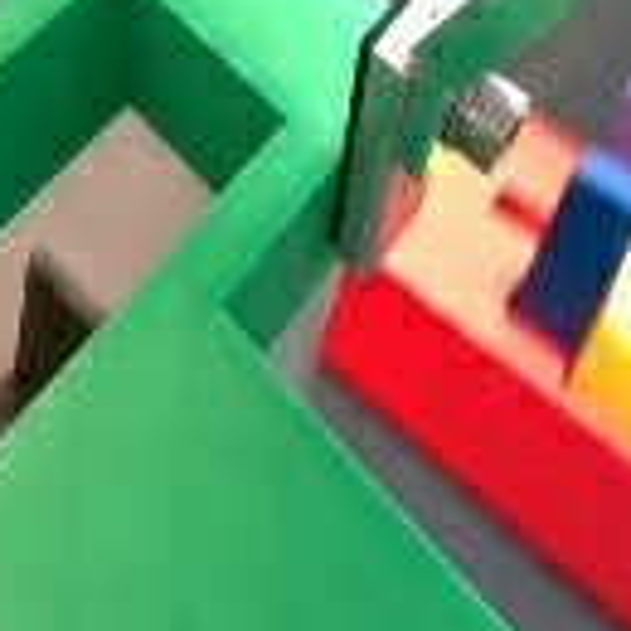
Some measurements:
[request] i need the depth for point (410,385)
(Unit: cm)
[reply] 34.9 cm
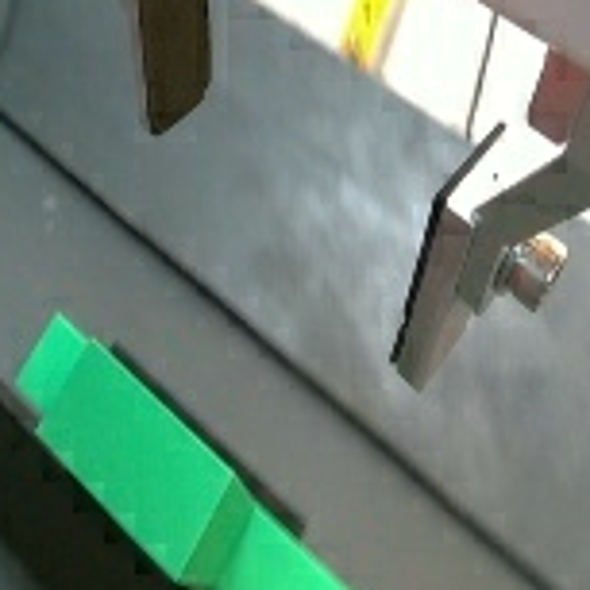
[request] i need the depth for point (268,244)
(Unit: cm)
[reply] 46.8 cm
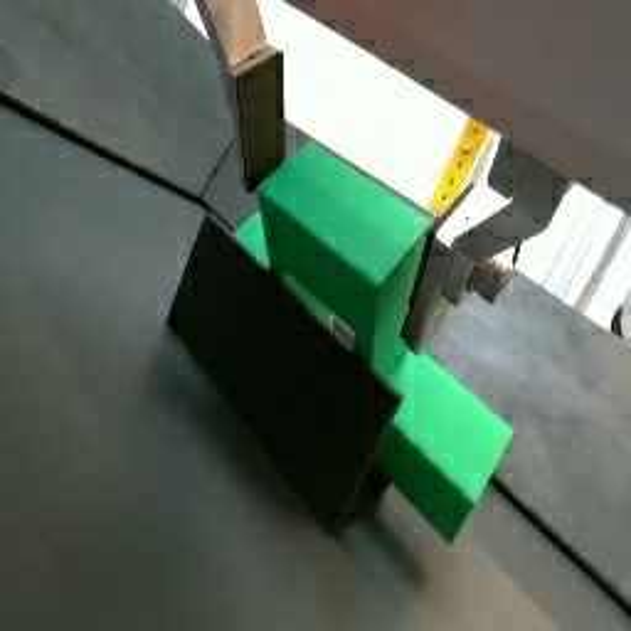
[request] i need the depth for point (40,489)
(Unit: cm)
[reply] 9.5 cm
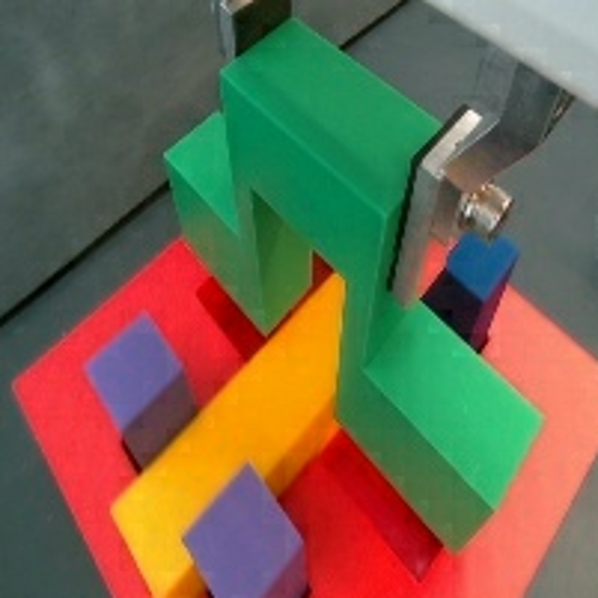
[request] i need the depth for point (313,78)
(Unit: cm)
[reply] 13.9 cm
